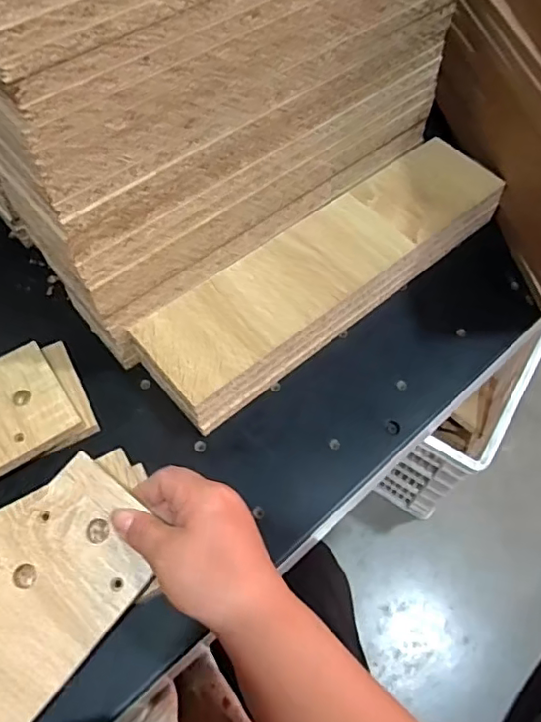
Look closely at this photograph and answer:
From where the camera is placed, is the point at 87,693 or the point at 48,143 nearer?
the point at 48,143

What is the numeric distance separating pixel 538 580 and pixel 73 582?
1191 millimetres

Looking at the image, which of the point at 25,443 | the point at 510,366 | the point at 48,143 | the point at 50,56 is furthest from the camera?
the point at 510,366

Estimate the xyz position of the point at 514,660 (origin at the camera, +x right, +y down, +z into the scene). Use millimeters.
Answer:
(511, 626, 1170)

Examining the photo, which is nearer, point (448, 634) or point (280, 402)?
point (280, 402)

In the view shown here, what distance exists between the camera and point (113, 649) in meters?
0.376

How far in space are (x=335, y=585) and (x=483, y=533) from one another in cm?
83.4

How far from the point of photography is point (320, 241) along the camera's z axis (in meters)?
0.499

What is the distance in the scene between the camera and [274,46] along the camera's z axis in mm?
366

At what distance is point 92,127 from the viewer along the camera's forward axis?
317mm

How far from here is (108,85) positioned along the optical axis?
30.8 centimetres

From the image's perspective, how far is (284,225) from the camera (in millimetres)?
506

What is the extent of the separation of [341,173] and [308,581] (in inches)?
15.82

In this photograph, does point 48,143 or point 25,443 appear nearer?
point 48,143

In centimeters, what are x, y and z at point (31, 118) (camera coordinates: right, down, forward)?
(-12.5, -12.7, 29.3)

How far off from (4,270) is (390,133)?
0.392 meters

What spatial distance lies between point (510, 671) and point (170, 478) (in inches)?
44.72

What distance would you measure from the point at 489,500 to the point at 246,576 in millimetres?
1168

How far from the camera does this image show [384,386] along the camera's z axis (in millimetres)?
489

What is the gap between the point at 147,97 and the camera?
0.328m

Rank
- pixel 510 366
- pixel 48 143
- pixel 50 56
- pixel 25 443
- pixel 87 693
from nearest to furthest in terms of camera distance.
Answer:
pixel 50 56 → pixel 48 143 → pixel 87 693 → pixel 25 443 → pixel 510 366

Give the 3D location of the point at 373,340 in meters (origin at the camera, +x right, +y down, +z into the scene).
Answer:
(0.094, -0.018, 0.513)

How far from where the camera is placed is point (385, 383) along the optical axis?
490mm
